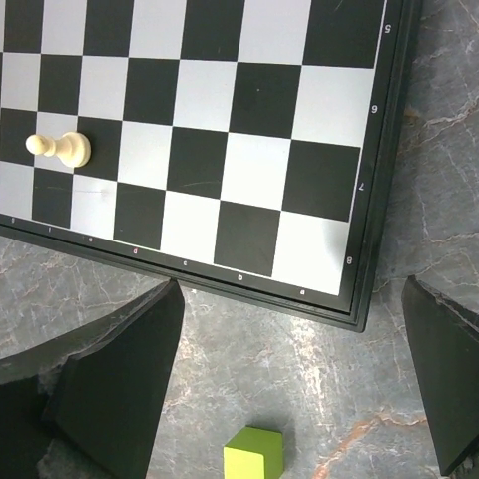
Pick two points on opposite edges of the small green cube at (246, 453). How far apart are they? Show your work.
Physical span ~ 3.3 cm
Opposite edges: (224, 453), (282, 453)
Span in the image = 282 - 224 = 58 px
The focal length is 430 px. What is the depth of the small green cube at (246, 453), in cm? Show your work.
Depth = focal length * physical span / span in the image = 430 * 3.3 / 58 = 24.5 cm
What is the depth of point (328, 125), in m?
0.204
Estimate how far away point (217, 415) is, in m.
0.265
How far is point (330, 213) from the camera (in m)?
0.207
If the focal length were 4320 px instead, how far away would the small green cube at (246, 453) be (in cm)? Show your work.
Depth = focal length * physical span / span in the image = 4320 * 3.3 / 58 = 245.8 cm
